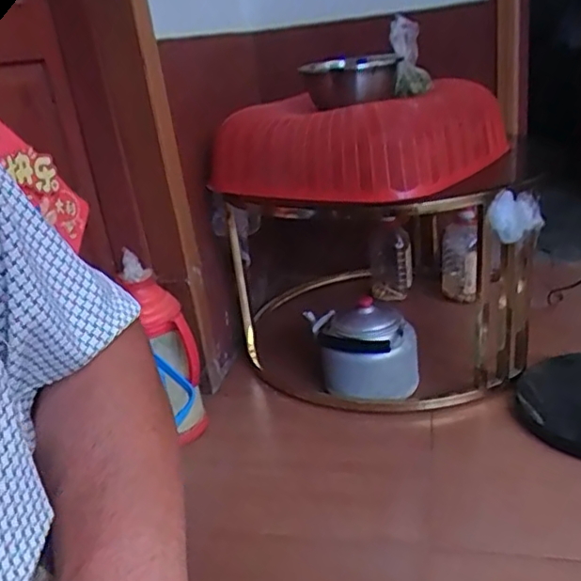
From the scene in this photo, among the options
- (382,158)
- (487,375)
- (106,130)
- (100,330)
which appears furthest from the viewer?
(487,375)

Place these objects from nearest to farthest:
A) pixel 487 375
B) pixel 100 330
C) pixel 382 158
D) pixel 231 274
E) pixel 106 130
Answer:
1. pixel 100 330
2. pixel 382 158
3. pixel 106 130
4. pixel 487 375
5. pixel 231 274

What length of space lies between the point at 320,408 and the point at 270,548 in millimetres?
341

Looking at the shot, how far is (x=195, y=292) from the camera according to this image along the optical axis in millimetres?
1296

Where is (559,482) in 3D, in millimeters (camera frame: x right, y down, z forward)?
(460, 328, 1022)

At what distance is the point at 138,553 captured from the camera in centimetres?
28.4

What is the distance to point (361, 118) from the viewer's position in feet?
3.38

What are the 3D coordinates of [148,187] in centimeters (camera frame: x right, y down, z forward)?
(-28.1, -20.3, 117.9)

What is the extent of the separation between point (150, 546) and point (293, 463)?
2.989 ft

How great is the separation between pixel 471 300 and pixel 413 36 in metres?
0.73

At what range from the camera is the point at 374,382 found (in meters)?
1.25

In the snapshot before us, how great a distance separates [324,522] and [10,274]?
2.759 feet

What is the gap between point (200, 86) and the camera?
161.3 cm

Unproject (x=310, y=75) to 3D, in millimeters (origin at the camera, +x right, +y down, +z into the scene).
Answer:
(40, -428, 1192)

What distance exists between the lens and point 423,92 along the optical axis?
115.7 centimetres

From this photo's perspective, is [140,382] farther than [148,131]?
No

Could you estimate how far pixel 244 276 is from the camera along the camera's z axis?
145.6 cm

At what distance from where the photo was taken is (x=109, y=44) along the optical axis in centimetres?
106.2

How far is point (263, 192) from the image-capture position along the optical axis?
1169mm

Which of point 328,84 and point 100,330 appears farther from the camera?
point 328,84

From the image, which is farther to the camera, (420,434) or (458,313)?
(458,313)

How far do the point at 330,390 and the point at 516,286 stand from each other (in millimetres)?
503

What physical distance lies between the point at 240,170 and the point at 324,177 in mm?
198
